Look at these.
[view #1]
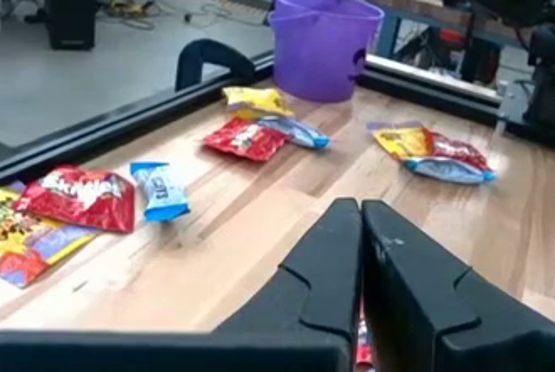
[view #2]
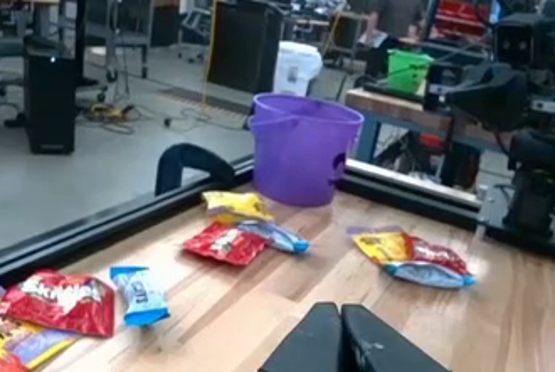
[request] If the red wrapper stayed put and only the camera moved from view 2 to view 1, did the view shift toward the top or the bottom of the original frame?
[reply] The bottom
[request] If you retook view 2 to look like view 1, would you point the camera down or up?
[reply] Down
